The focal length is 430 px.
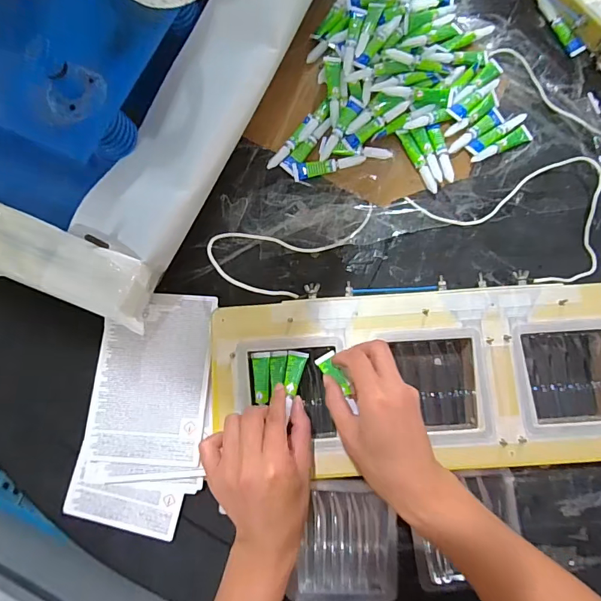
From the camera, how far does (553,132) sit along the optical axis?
0.486 metres

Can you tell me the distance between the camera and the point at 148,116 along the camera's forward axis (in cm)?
41.0

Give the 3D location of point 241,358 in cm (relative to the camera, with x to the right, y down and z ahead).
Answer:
(-5.8, 5.6, 42.9)

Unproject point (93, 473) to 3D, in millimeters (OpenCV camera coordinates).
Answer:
(-209, 173, 445)

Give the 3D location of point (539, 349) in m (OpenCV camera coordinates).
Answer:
(0.243, 0.049, 0.433)

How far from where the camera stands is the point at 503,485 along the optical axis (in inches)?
16.73

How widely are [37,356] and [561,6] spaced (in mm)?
719

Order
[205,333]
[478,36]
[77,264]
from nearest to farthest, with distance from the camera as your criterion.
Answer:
1. [77,264]
2. [205,333]
3. [478,36]

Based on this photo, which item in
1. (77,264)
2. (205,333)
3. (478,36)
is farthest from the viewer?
(478,36)

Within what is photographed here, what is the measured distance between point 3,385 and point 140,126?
1.011ft

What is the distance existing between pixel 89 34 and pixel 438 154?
359 millimetres

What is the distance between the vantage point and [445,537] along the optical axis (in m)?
0.321

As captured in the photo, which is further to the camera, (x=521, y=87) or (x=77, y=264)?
(x=521, y=87)

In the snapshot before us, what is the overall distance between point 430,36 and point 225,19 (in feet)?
0.804

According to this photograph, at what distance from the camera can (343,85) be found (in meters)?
0.476

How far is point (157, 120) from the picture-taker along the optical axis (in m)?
0.408

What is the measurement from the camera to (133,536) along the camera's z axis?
0.447 m

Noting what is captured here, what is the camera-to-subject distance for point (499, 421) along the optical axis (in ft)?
1.346

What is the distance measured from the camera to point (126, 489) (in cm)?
44.6

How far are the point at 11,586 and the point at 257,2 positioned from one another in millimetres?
852

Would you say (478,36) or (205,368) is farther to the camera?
(478,36)

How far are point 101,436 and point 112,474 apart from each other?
38 mm

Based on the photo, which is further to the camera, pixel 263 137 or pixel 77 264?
pixel 263 137
